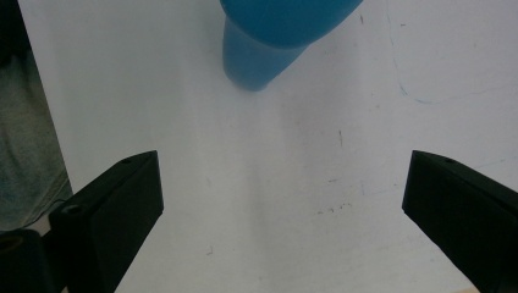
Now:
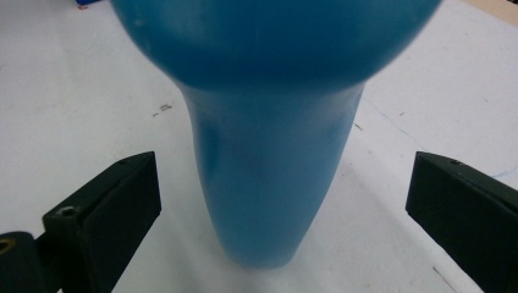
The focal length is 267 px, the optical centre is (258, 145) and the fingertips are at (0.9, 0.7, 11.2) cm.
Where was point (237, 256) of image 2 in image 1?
[231, 77]
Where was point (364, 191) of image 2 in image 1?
[332, 70]
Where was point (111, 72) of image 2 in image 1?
out of view
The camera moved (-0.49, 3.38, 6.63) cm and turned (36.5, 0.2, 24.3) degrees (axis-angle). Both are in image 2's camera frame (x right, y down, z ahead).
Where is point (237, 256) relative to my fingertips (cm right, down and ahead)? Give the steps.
Match in image 1: (231, 77)
Lens distortion: small, but there's too little parallax to triangulate reliably
Depth ≈ 14.1 cm
Right of the camera = (x − centre x) × depth / focal length = (237 − 258) × 14.1 / 267 = -1.1 cm
Down from the camera = (y − centre y) × depth / focal length = (256 − 145) × 14.1 / 267 = 5.9 cm
From the fingertips = (right, down, depth) − fingertips = (-1.1, 5.9, 14.1) − (0.9, 0.7, 11.2) = (-2.0, 5.2, 2.9) cm
If I closed now, would that point be between the fingertips? no
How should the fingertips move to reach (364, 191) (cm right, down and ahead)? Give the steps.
Match in image 1: (332, 70)
Lens distortion: small
With the camera's turn undone = (332, 70) rotated by (-36.5, -0.2, -24.3) degrees = (330, 216)
Shift in x = 330 − 364 = -34 px
Pixels from centre = 330 − 258 = 72 px
Depth = (focal length × move right − pixels from centre × move ahead) / shift = (267 × (-0.49) − 72 × 6.63) / (-34) = (-130.83 − 477.36) / (-34) = -608.19 / (-34) = 17.9 cm
Right of the camera = (x − centre x) × depth / focal length = (364 − 258) × 17.9 / 267 = 7.1 cm
Down from the camera = (y − centre y) × depth / focal length = (191 − 145) × 17.9 / 267 = 3.1 cm
From the fingertips = (right, down, depth) − fingertips = (7.1, 3.1, 17.9) − (0.9, 0.7, 11.2) = (6.2, 2.4, 6.7) cm
If I closed now, would that point be between the fingertips? no
